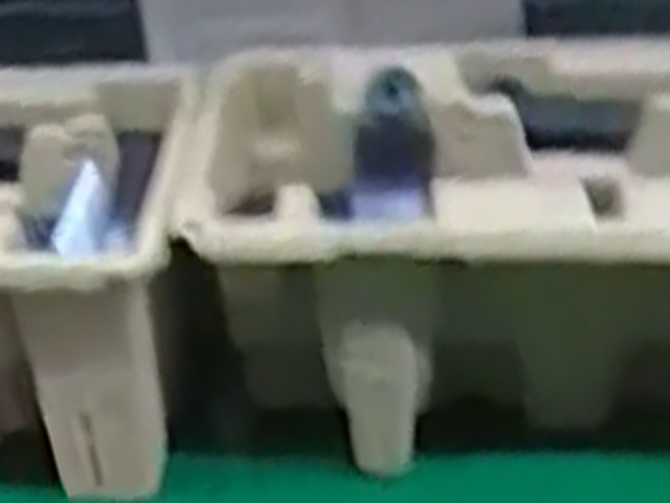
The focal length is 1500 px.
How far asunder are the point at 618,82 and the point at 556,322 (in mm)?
109

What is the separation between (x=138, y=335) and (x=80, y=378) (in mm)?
26

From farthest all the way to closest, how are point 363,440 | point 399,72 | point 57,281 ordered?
1. point 399,72
2. point 363,440
3. point 57,281

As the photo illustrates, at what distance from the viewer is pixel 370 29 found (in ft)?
1.972

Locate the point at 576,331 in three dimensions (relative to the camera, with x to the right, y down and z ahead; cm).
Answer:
(8.3, 2.8, 51.4)

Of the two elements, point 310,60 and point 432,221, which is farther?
point 310,60

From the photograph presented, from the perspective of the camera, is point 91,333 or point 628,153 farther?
point 628,153

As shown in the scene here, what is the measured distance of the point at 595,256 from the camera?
0.476m

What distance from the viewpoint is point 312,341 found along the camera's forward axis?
506 millimetres

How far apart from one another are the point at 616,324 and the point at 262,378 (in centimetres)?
12.8

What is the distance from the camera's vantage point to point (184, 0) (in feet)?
1.938

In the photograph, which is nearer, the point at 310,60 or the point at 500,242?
the point at 500,242

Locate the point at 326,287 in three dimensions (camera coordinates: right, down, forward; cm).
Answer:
(-0.3, 1.1, 47.3)

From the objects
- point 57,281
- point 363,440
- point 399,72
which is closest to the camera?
point 57,281

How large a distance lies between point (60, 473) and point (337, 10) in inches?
8.40

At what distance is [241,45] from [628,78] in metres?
0.155

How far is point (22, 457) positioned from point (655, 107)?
26.4 centimetres

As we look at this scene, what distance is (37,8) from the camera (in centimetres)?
94.3

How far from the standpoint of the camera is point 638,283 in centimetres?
48.7

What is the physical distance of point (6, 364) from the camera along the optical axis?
0.518m

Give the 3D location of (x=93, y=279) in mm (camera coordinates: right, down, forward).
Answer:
(-75, 9, 463)

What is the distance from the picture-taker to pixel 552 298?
49.7cm

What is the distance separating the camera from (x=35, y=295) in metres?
0.471
